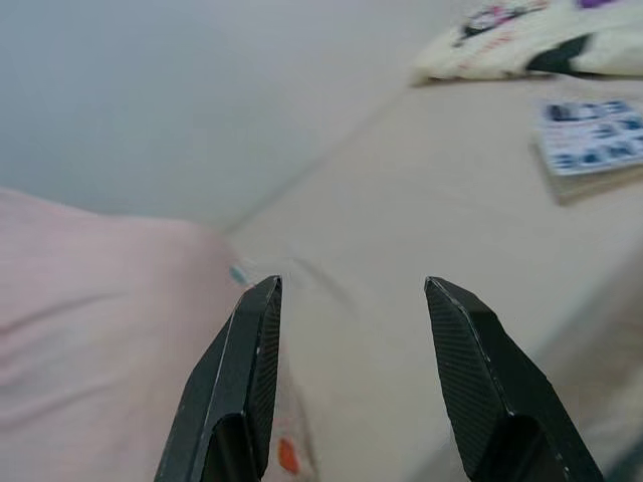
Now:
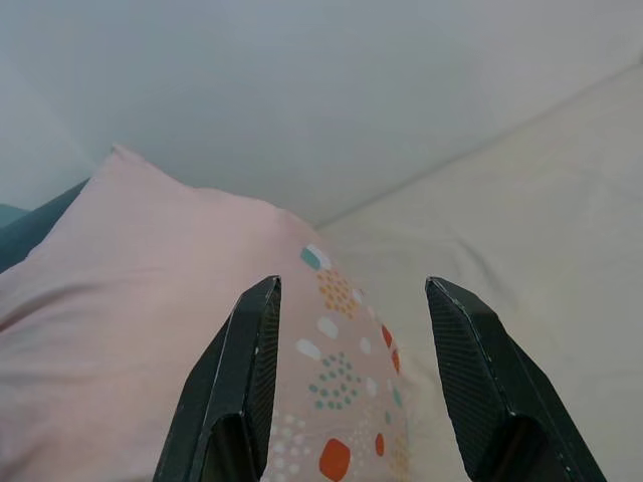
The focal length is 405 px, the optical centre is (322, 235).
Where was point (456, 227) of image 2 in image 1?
[290, 243]
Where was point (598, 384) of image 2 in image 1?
[406, 344]
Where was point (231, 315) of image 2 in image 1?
on the gripper
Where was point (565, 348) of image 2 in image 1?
[381, 324]
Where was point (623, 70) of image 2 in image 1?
[398, 94]
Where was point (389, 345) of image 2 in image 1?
hidden
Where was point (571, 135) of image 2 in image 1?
[369, 149]
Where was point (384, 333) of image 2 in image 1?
hidden
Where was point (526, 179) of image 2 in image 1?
[341, 191]
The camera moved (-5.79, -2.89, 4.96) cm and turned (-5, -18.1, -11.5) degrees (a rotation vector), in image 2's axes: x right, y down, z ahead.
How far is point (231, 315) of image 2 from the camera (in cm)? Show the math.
Same point in image 1: it moves with the camera, so can't triangulate
Estimated depth: about 9.4 cm
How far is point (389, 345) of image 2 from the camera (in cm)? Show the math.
Same point in image 1: hidden, so can't triangulate
Estimated depth: about 47.0 cm
